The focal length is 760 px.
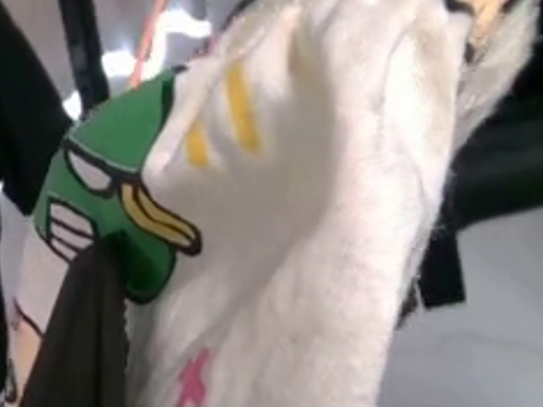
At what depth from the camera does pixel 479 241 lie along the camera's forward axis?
1498 mm

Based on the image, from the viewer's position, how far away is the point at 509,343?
4.484 ft

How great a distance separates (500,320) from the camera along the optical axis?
1.393 metres

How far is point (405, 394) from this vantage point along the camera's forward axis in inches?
50.65

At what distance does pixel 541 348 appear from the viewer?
1.367 m

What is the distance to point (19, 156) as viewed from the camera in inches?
23.79
